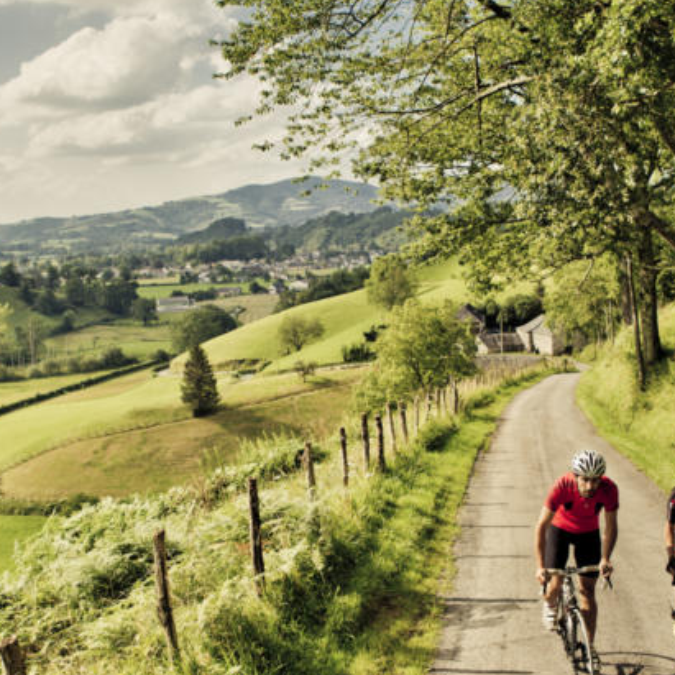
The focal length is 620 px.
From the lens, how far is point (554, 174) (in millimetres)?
14826

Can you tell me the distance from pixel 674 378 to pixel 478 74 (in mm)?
13906

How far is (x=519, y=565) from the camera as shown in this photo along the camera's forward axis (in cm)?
1074

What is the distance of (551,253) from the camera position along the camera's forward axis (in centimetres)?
1774

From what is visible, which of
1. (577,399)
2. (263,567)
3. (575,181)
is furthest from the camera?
(577,399)

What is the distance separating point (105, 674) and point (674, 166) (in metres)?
22.7

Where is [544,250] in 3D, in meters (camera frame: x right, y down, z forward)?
(6.02, -2.50, 17.83)

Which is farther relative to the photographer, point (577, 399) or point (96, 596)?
point (577, 399)

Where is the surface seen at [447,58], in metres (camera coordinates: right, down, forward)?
(3.25, -7.97, 18.58)

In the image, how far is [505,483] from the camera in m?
16.9

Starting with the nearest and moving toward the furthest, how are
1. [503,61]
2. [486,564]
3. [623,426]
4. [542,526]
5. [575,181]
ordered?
1. [542,526]
2. [486,564]
3. [575,181]
4. [503,61]
5. [623,426]

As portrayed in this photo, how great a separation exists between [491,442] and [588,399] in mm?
14508

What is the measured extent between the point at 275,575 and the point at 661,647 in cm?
548

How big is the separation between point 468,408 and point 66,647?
26.8 meters

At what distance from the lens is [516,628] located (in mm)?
8369

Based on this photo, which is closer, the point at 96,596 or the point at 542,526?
the point at 542,526

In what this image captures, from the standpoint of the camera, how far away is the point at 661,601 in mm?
8726

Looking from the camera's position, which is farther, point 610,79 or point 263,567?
point 610,79

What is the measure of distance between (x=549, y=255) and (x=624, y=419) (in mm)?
11250

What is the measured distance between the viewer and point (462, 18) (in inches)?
721

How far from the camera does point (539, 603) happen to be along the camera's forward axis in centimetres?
912

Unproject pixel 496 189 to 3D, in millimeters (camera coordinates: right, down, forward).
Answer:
(4792, -4358, 18663)

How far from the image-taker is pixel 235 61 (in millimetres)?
16056
